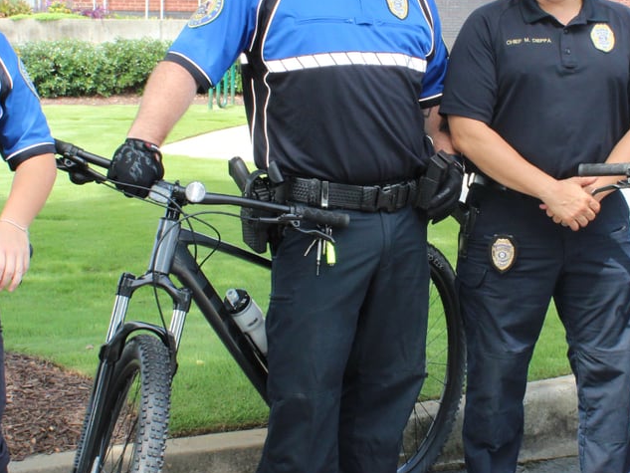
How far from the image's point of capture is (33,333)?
645 centimetres

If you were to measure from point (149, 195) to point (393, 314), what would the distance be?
0.99 meters

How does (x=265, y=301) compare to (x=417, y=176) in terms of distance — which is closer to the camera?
(x=417, y=176)

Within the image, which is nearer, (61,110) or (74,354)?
(74,354)

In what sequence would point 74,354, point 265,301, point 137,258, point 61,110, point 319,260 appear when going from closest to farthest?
1. point 319,260
2. point 74,354
3. point 265,301
4. point 137,258
5. point 61,110

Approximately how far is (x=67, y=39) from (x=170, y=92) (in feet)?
67.2

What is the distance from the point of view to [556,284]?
4.44 metres

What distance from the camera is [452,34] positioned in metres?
33.8

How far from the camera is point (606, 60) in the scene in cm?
428

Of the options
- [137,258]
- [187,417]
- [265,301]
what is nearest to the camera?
[187,417]

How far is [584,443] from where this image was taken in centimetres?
442

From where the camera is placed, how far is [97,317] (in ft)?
22.5

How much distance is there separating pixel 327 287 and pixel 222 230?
5.64 m

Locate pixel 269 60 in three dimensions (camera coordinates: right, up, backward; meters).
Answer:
(-0.14, 0.55, -3.89)

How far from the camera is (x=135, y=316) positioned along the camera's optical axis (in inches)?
252

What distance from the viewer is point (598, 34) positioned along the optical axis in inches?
169

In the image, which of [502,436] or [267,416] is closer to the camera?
[502,436]

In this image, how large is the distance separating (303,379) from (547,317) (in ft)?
12.1

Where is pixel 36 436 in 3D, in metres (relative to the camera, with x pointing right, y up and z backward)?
(-1.07, -0.77, -4.91)

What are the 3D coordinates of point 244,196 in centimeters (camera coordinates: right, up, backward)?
(-21, 12, -383)

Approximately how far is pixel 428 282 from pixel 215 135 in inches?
520

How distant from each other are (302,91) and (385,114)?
276 millimetres

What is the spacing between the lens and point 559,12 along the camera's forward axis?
4.33 meters
